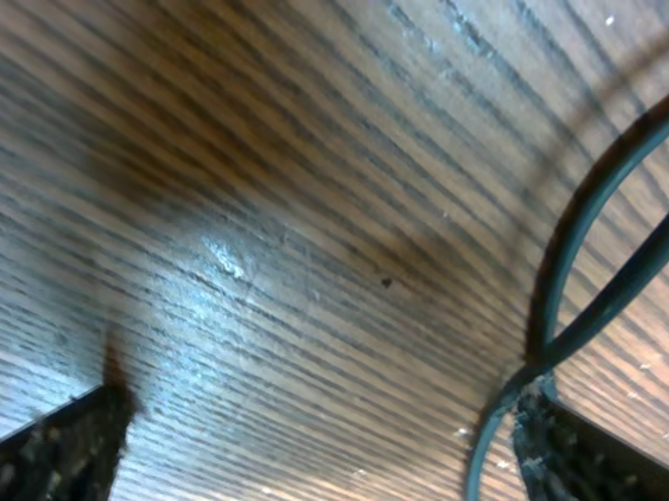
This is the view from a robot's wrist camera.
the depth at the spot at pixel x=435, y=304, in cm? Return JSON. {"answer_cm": 9.2}
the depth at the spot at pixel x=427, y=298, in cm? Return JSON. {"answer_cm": 9.1}
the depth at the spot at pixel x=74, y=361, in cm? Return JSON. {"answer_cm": 8.8}
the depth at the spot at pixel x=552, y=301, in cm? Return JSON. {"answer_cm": 9.5}
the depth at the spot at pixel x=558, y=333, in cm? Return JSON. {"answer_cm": 10.0}
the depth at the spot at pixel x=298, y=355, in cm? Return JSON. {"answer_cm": 9.4}
